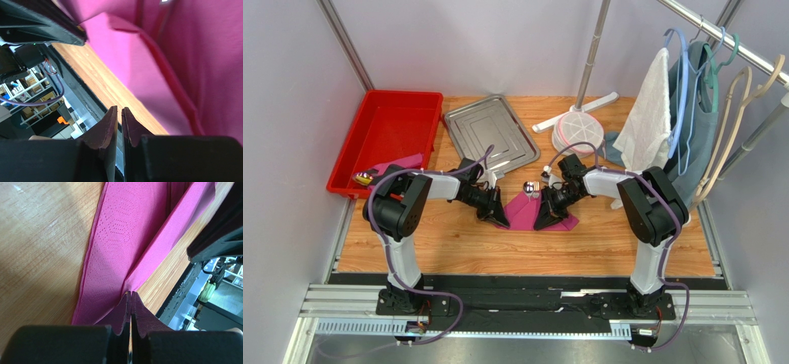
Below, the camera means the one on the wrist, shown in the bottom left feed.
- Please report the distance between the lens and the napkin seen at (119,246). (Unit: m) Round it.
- 0.11 m.
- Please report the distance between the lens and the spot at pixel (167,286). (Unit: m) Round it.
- 0.26 m.
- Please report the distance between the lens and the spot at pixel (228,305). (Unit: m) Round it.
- 3.74 m.
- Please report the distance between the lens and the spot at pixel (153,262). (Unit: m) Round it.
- 0.16 m.
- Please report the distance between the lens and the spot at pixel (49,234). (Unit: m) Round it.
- 0.07 m.
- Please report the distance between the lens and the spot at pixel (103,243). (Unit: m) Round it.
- 0.10 m.
